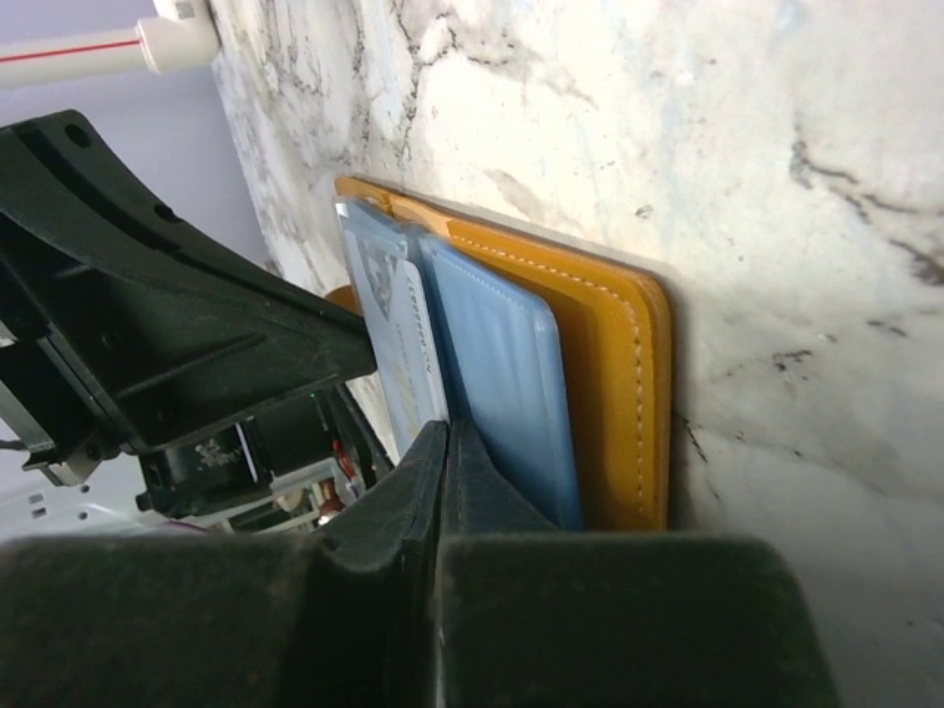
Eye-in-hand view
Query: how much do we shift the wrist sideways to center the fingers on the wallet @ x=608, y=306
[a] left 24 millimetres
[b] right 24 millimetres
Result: b
